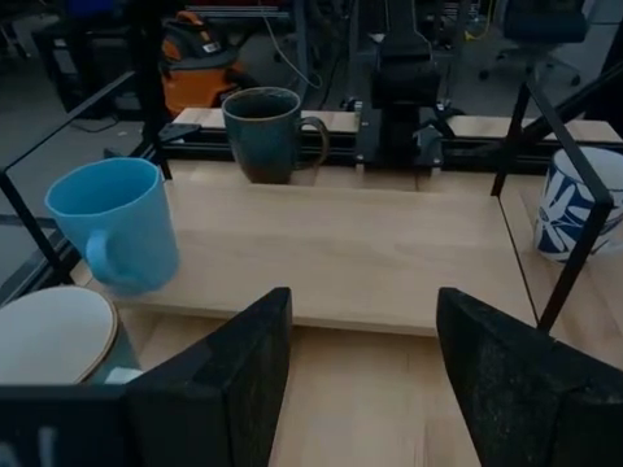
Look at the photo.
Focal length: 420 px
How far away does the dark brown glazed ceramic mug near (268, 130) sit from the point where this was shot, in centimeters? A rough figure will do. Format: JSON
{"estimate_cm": 51}
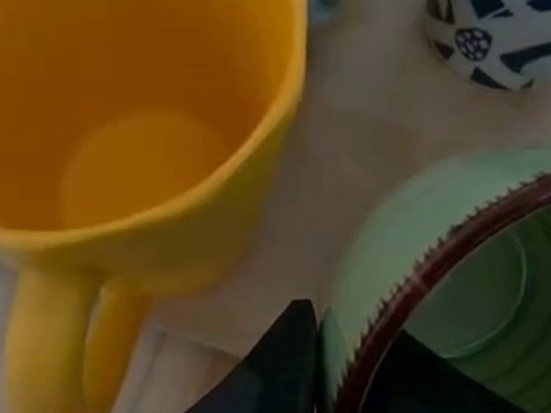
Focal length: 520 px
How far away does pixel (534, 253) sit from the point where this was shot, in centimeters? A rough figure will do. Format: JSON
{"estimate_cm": 13}
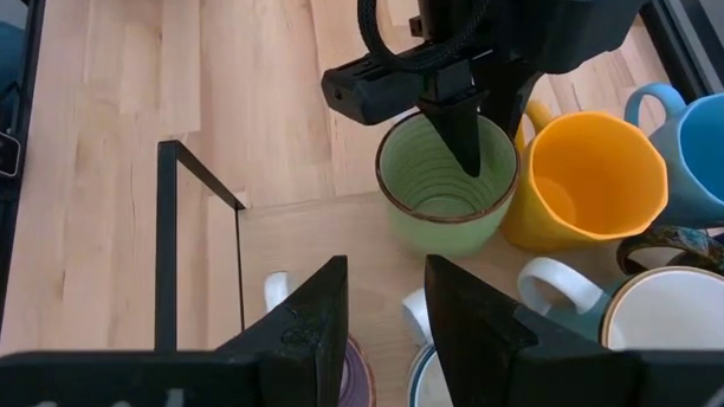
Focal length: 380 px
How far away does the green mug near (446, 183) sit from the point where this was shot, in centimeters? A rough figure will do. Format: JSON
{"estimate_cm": 30}
